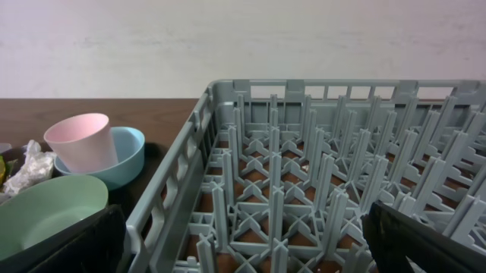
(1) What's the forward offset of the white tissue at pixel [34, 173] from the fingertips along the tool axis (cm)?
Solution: Roughly 22 centimeters ahead of the tips.
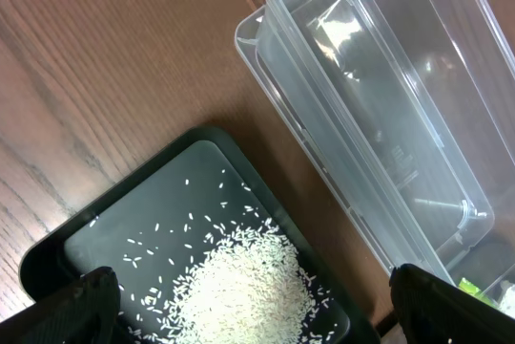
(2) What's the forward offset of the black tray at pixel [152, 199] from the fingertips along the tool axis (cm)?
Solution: Roughly 17 centimeters ahead of the tips.
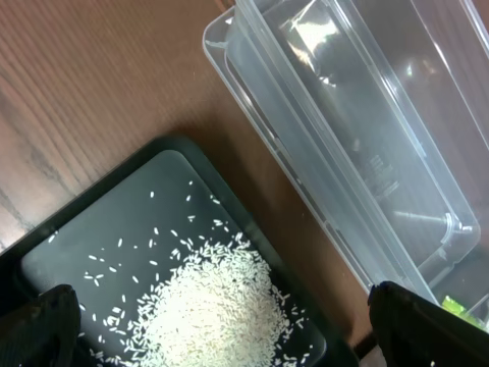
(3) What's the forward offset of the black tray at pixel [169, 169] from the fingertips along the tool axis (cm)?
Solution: Roughly 19 centimeters ahead of the tips.
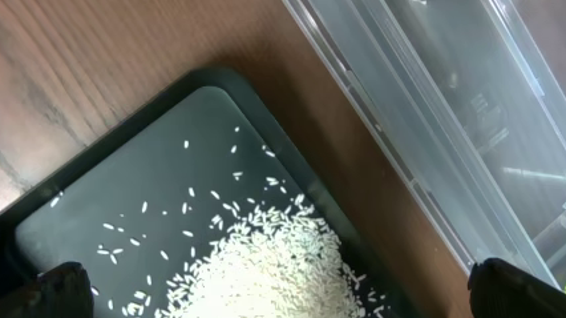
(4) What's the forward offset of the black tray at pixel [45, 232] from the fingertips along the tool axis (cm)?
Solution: Roughly 14 centimeters ahead of the tips.
